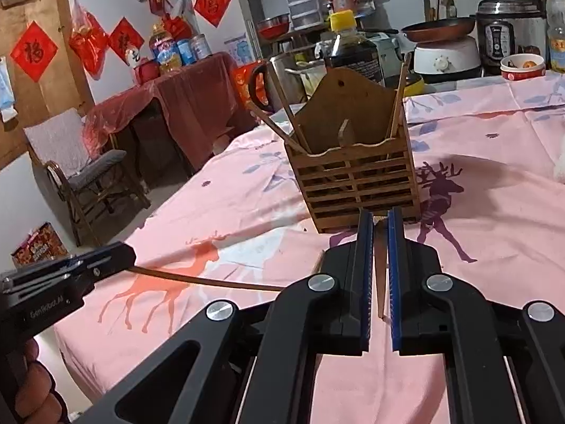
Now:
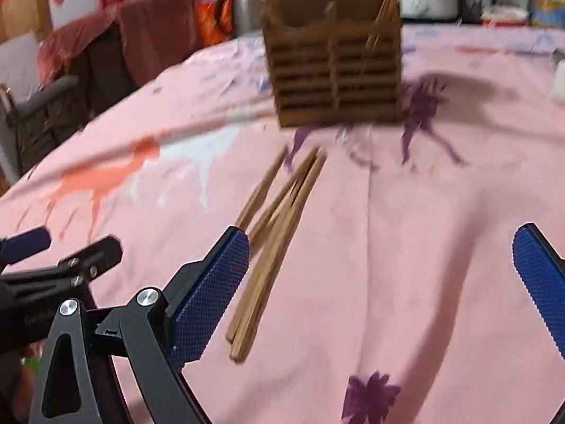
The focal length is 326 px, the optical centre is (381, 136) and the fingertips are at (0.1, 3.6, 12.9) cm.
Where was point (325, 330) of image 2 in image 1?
[352, 403]
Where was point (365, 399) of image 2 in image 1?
out of view
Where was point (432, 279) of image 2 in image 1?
[426, 371]
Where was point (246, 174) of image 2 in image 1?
[292, 278]
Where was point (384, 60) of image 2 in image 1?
[398, 171]
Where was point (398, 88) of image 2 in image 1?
[413, 188]
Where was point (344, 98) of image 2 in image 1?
[368, 204]
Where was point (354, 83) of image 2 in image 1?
[374, 192]
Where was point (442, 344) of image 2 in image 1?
[429, 414]
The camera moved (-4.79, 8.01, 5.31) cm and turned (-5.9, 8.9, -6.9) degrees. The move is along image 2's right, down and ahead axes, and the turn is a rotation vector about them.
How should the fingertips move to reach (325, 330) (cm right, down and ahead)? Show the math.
In image 1: (352, 403)
Lens distortion: too large to triangulate
Depth by eye ≈ 15.4 cm
Right of the camera ≈ -3.1 cm
Down from the camera ≈ 10.7 cm
Offset = (right, down, depth) - fingertips = (-3.1, 10.7, 15.4) - (0.1, 3.6, 12.9) = (-3.2, 7.1, 2.5) cm
Between the fingers? no
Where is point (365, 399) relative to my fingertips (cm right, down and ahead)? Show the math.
In image 1: out of view, so can't triangulate
Depth by eye ≈ 11.3 cm
Right of the camera ≈ -0.7 cm
Down from the camera ≈ 12.1 cm
Offset = (right, down, depth) - fingertips = (-0.7, 12.1, 11.3) - (0.1, 3.6, 12.9) = (-0.8, 8.5, -1.6) cm
Between the fingers? no
